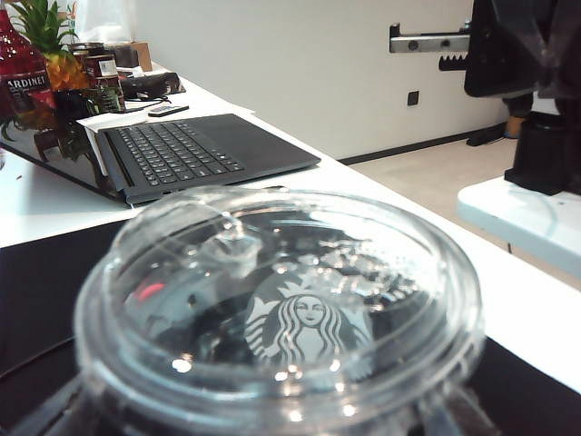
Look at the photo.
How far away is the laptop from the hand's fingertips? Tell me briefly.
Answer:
0.435 meters, roughly.
